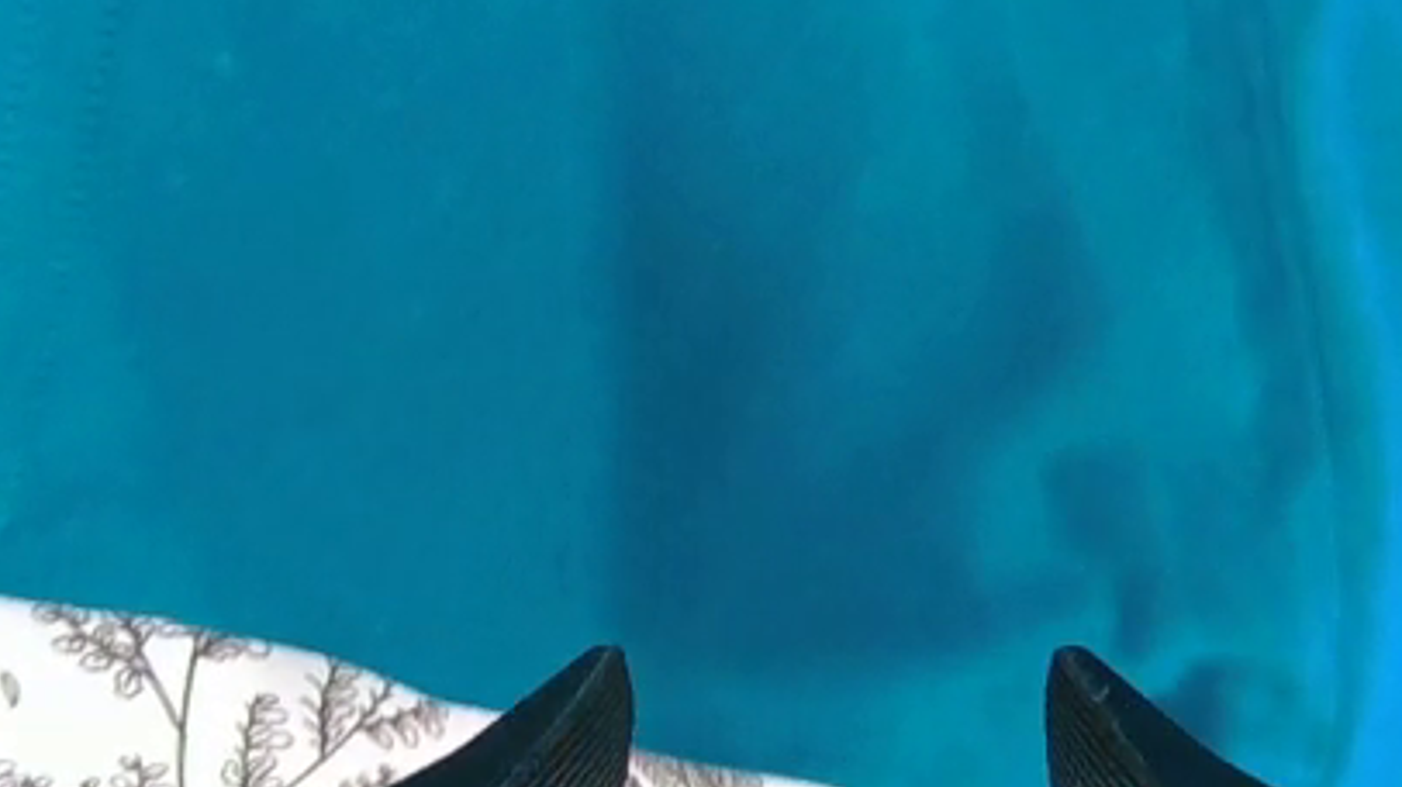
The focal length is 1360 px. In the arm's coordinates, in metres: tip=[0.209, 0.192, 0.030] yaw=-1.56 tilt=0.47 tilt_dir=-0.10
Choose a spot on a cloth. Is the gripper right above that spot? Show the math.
Cloth: at (833, 191)
Where the gripper would land: (827, 594)
Offset right in the image ≈ 0.001 m
Offset up in the image ≈ 0.050 m
Image right, in the arm's axes = (cos(yaw), sin(yaw)) = (cos(-1.56), sin(-1.56)) = (0.011, -1.000)
Image up, in the arm's axes = (-sin(yaw), cos(yaw)) = (1.000, 0.011)
Move = offset right × image right + offset up × image up = 0.001 × (0.011, -1.000) + 0.050 × (1.000, 0.011) = (0.050, 0.000) m
New position = tip + move = (0.209, 0.192) + (0.050, 0.000) = (0.259, 0.192) m
Length of the move = √(0.050² + 0.000²) = 0.050 m
Lined up (within 0.02 m)? 0.050 ≥ 0.02, so no
